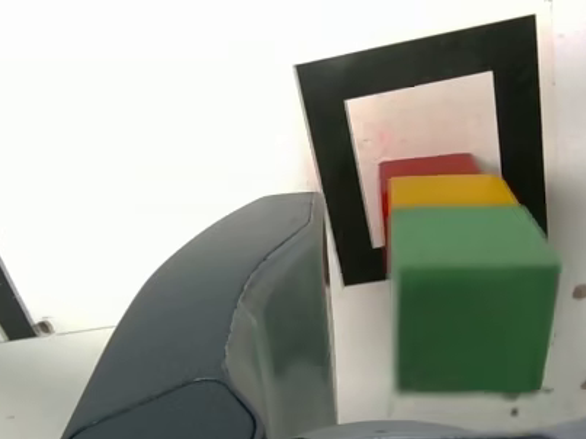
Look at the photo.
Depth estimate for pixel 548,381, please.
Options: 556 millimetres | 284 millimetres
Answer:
284 millimetres
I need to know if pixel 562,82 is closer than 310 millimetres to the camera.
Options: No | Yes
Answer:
Yes
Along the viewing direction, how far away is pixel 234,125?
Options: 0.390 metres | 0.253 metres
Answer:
0.253 metres
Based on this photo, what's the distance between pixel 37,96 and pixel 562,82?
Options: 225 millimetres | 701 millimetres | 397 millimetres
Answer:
225 millimetres
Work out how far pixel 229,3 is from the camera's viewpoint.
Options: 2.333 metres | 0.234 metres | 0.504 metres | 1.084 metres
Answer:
0.234 metres
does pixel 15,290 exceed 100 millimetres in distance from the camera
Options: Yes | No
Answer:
Yes
